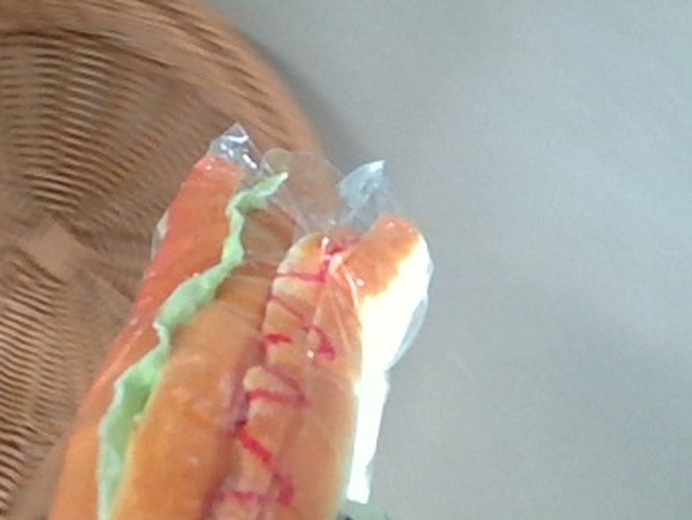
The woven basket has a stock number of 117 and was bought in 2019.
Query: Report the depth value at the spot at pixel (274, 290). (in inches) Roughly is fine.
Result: approximately 5 in
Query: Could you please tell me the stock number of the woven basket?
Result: 117
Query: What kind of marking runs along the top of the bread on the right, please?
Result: A red zigzag line
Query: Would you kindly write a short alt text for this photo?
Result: Filled bread rolls in clear plastic wrapping are seen beside a woven basket on a pale surface.
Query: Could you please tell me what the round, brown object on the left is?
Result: A wicker basket
